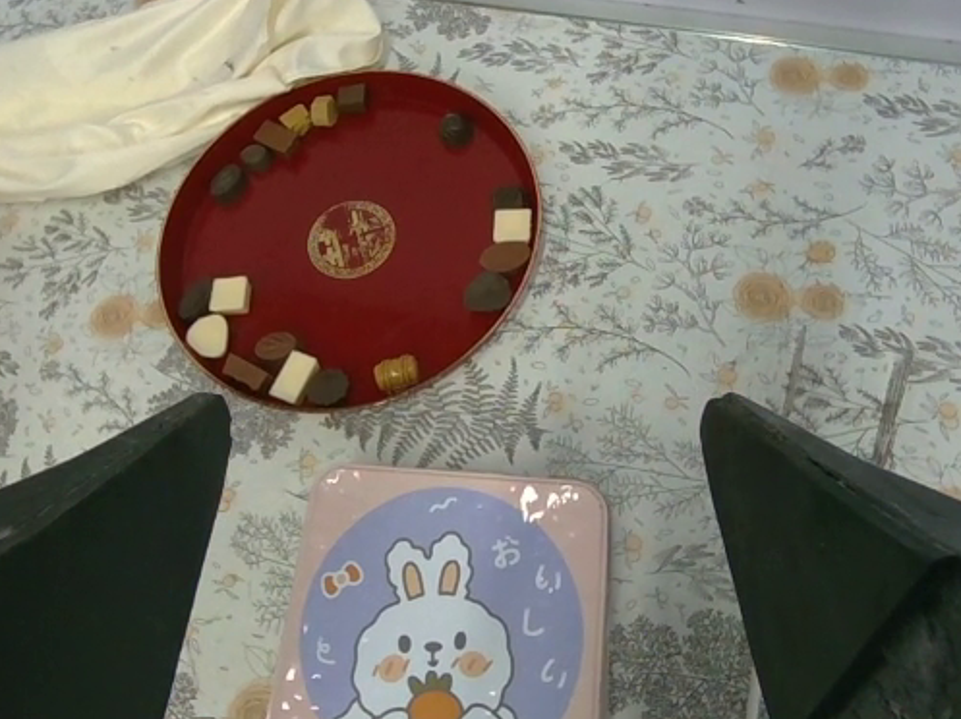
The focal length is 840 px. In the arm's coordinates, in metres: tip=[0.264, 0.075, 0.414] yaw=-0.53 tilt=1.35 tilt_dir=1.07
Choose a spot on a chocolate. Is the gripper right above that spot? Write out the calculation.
Chocolate: at (488, 296)
Spot straight below the gripper: (571, 627)
Gap right in the image ≈ -0.049 m
Gap up in the image ≈ 0.225 m
Image right, in the arm's axes = (cos(yaw), sin(yaw)) = (cos(-0.53), sin(-0.53)) = (0.863, -0.506)
Image up, in the arm's axes = (-sin(yaw), cos(yaw)) = (0.506, 0.863)
Move = gap right · image right + gap up · image up = -0.049 · (0.863, -0.506) + 0.225 · (0.506, 0.863) = (0.072, 0.219) m
New position = tip + move = (0.264, 0.075) + (0.072, 0.219) = (0.336, 0.294) m
Distance to move = √(0.072² + 0.219²) = 0.231 m
Lined up (within 0.02 m)? 0.231 ≥ 0.02, so no
